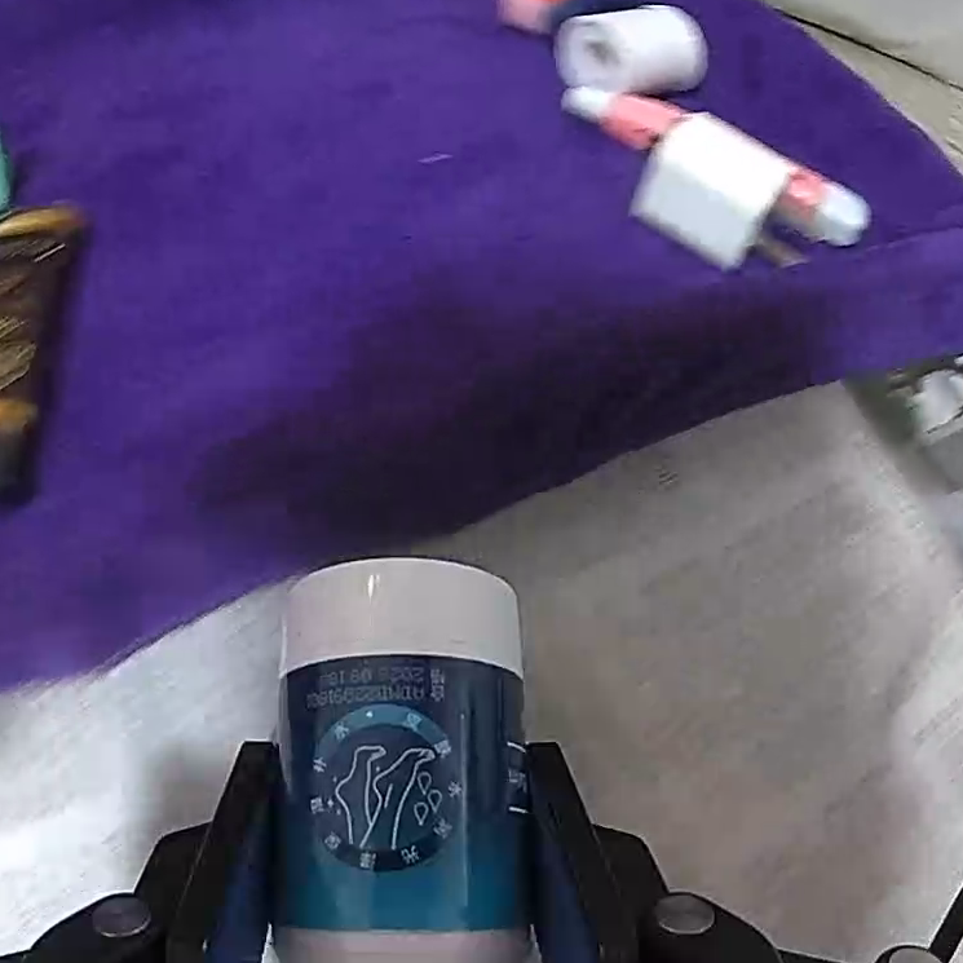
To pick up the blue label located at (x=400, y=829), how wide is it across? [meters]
About 0.03 meters, judging by the image.
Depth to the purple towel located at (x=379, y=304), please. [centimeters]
I'd say 16 centimeters.
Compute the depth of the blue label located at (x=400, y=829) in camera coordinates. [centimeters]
It's about 9 centimeters away.
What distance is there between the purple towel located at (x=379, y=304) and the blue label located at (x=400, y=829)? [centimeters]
The distance is about 11 centimeters.
